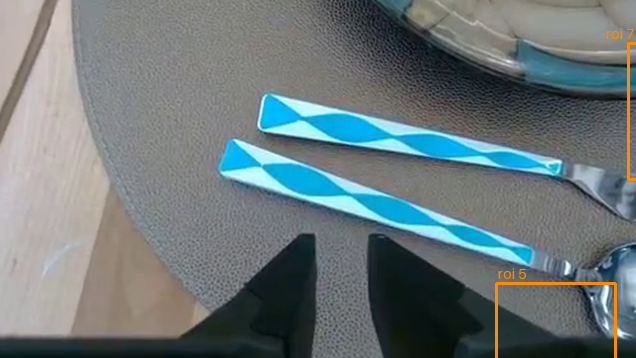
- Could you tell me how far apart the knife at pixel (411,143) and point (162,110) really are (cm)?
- Estimated: 10.2 cm.
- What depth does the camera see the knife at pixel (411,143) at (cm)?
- It's roughly 16.6 cm from the lens.
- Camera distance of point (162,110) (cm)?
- Roughly 16.8 cm.
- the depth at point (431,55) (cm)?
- 17.7 cm or so.
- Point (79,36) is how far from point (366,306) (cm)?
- I'd say 16.3 cm.
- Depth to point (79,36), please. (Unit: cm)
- Depth: 17.3 cm.
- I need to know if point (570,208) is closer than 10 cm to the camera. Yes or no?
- No
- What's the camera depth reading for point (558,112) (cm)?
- About 17.4 cm from the camera.
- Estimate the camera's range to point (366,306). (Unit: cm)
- 15.7 cm, roughly.
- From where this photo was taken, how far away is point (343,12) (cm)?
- The depth is 17.9 cm.
